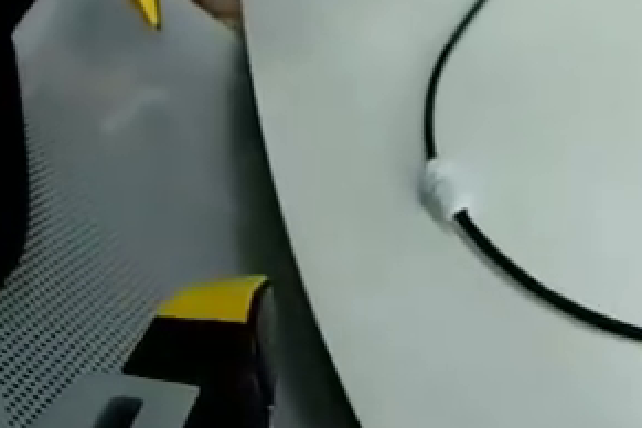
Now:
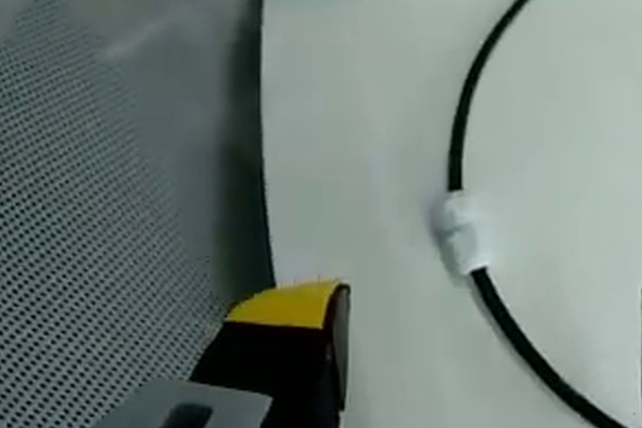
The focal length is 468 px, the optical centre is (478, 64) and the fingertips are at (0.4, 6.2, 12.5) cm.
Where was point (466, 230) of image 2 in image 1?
[444, 183]
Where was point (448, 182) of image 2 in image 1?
[426, 152]
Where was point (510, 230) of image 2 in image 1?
[480, 181]
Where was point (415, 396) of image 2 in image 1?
[423, 320]
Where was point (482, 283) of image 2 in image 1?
[465, 223]
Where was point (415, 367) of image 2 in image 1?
[420, 297]
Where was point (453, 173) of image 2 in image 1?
[429, 145]
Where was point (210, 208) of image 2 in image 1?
[229, 234]
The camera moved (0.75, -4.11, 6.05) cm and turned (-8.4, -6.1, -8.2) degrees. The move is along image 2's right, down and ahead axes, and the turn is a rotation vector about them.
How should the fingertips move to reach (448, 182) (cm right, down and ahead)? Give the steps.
In image 1: (426, 152)
Lens distortion: small
With the camera's turn undone = (426, 152) rotated by (8.4, 6.1, 8.2) degrees = (469, 78)
Disparity in y = 78 - 182 = -104 px
Pixels from centre = 78 - 64 = 14 px
Depth = (focal length · move down - pixels from centre · move ahead) / disparity = (468 · (-4.11) - 14 · 6.05) / (-104) = (-1923.48 - 84.7) / (-104) = -2008.18 / (-104) = 19.3 cm
Right of the camera = (x - centre x) · depth / focal length = (448 - 478) · 19.3 / 468 = -1.2 cm
Down from the camera = (y - centre y) · depth / focal length = (182 - 64) · 19.3 / 468 = 4.9 cm
From the fingertips = (right, down, depth) - fingertips = (-1.2, 4.9, 19.3) - (0.4, 6.2, 12.5) = (-1.6, -1.3, 6.8) cm
If I closed now, would that point be between the fingertips? no
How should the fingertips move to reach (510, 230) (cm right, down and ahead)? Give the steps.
In image 1: (480, 181)
Lens distortion: small
With the camera's turn undone = (480, 181) rotated by (8.4, 6.1, 8.2) degrees = (518, 113)
Disparity in y = 113 - 230 = -117 px
Pixels from centre = 113 - 64 = 49 px
Depth = (focal length · move down - pixels from centre · move ahead) / disparity = (468 · (-4.11) - 49 · 6.05) / (-117) = (-1923.48 - 296.45) / (-117) = -2219.93 / (-117) = 19.0 cm
Right of the camera ≈ 1.4 cm
Down from the camera ≈ 7.1 cm
From the fingertips = (right, down, depth) - fingertips = (1.4, 7.1, 19.0) - (0.4, 6.2, 12.5) = (1.0, 0.9, 6.5) cm
If I closed now, would that point be between the fingertips? no
